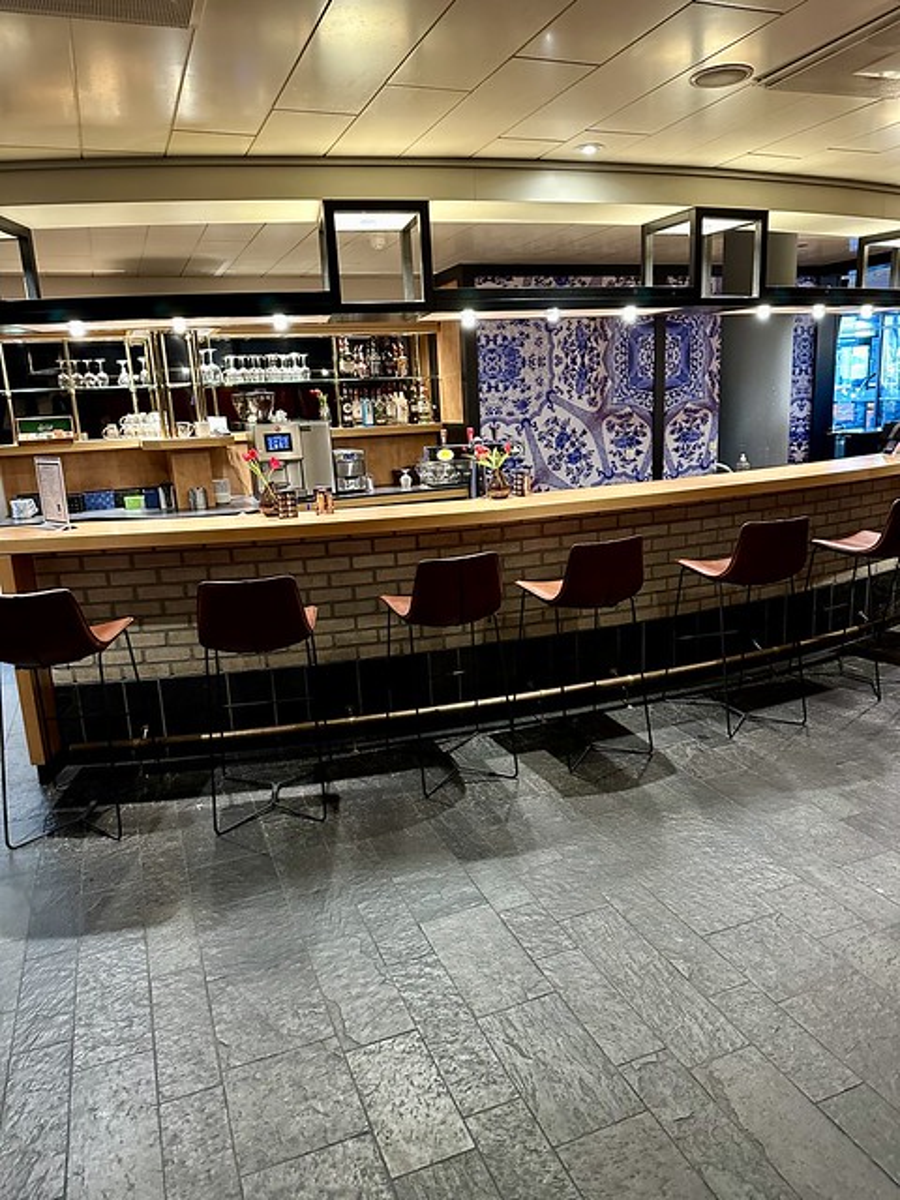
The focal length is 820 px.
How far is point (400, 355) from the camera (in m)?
8.28
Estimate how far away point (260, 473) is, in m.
4.22
